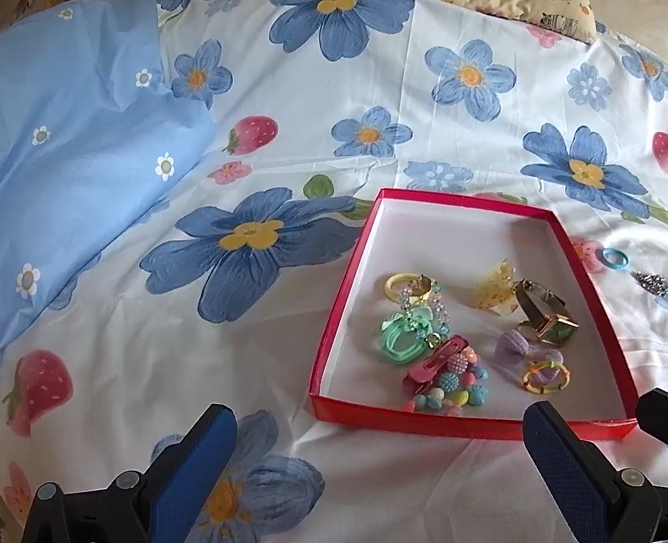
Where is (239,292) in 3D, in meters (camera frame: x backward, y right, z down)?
(-0.347, -0.097, 0.020)

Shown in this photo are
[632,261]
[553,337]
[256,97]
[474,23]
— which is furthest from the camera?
[256,97]

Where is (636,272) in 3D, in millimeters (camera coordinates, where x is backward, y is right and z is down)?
(-305, 364, -9)

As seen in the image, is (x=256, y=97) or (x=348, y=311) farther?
(x=256, y=97)

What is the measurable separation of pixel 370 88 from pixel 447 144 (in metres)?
0.179

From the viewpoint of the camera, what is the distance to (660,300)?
25.8 cm

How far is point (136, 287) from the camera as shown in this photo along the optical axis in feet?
1.177

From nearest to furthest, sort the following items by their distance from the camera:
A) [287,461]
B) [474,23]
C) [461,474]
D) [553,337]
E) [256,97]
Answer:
[461,474] < [287,461] < [553,337] < [474,23] < [256,97]

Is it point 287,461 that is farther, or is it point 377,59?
point 377,59

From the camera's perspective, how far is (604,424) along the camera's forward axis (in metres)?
0.142

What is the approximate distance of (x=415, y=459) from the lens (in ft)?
0.554

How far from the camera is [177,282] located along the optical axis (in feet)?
1.202

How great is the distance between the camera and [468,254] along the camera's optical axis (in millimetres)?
331

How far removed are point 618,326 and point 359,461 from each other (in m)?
0.253

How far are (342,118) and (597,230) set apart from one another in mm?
483

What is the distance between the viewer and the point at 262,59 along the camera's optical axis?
602 millimetres

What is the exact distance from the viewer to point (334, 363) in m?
0.233

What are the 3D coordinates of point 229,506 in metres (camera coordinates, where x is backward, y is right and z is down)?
(-0.168, -0.069, 0.138)

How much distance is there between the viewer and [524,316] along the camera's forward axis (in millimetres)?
255

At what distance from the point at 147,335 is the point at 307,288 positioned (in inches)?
6.64

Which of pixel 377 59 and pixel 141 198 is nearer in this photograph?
pixel 141 198

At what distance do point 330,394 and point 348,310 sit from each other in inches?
3.01

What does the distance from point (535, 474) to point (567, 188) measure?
0.524m
